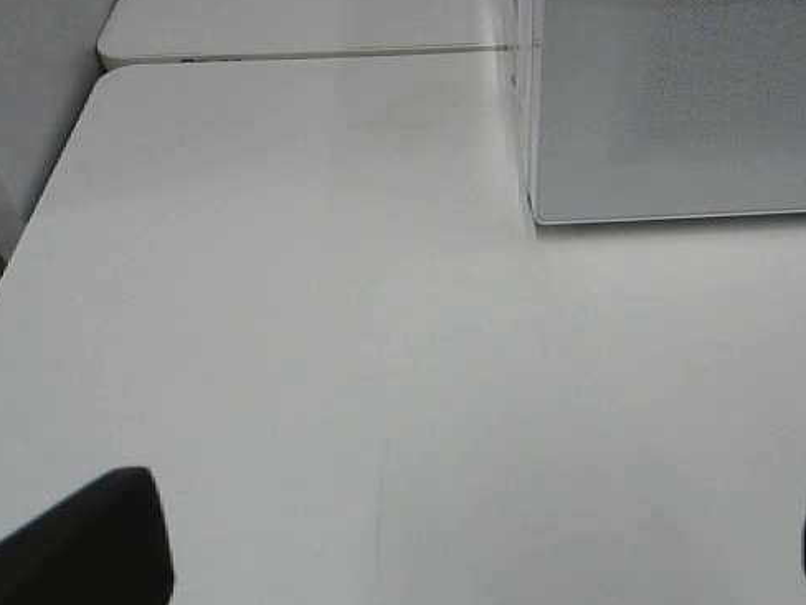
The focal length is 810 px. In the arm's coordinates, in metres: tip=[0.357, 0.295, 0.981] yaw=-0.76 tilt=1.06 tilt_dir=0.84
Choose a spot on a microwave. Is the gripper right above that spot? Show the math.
Microwave: at (666, 103)
Where the gripper would land: below the picture
Offset right in the picture ≈ 0.097 m
Offset up in the picture ≈ 0.353 m
Picture right, in the arm's axes = (cos(yaw), sin(yaw)) = (cos(-0.76), sin(-0.76)) = (0.725, -0.689)
Picture up, in the arm's axes = (-sin(yaw), cos(yaw)) = (0.689, 0.725)
Move = offset right × picture right + offset up × picture up = 0.097 × (0.725, -0.689) + 0.353 × (0.689, 0.725) = (0.314, 0.189) m
Goal = tip + move = (0.357, 0.295) + (0.314, 0.189) = (0.671, 0.484) m
Length of the move = √(0.314² + 0.189²) = 0.366 m
Lined up (within 0.02 m)? 0.366 ≥ 0.02, so no
